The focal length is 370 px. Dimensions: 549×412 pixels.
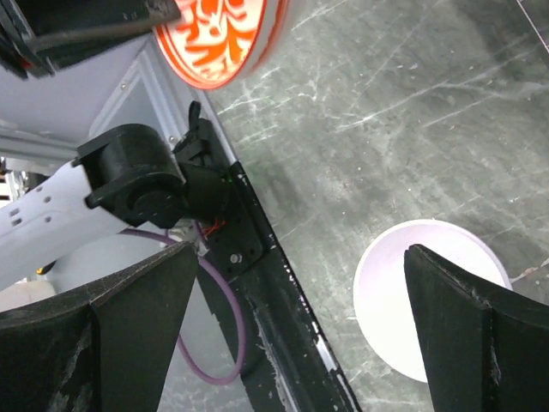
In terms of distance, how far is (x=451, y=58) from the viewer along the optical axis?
0.976ft

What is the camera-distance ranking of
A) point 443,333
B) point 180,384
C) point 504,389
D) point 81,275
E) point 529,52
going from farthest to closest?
point 81,275, point 180,384, point 529,52, point 443,333, point 504,389

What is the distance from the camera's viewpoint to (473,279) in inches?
3.77

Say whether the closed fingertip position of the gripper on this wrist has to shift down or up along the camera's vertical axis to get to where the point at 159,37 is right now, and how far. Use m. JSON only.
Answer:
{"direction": "up", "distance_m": 0.118}

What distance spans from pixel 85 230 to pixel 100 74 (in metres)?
0.361

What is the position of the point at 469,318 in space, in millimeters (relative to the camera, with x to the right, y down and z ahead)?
(46, 26, 83)

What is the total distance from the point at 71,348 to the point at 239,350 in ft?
1.143

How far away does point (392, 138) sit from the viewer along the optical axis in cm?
32.7

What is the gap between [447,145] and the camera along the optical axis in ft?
0.969

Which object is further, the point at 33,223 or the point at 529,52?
the point at 33,223

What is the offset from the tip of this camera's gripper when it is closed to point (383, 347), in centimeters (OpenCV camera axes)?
(7.0, 8.6, 11.8)

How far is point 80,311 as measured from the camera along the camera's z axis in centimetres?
8.4

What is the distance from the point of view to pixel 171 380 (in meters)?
0.491

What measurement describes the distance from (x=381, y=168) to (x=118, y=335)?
0.919 ft

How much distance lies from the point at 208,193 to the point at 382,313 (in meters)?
0.224

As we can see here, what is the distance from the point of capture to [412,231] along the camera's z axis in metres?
0.266

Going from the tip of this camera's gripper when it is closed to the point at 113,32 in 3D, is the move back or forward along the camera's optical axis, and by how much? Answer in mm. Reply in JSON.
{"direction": "forward", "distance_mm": 65}

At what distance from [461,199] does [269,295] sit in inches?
8.59

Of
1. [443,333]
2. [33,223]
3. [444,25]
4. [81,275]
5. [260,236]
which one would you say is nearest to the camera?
[443,333]

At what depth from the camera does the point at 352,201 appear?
0.348 m

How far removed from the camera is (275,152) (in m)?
0.413

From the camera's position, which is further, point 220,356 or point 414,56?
point 220,356

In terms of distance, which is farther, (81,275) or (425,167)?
(81,275)

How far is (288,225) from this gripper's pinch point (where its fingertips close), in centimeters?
24.6

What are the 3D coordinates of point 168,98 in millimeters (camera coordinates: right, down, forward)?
(-147, -151, 539)

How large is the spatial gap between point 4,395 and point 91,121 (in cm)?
68.9

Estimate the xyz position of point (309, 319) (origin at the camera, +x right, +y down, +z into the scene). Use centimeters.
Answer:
(3.5, 11.3, 36.8)
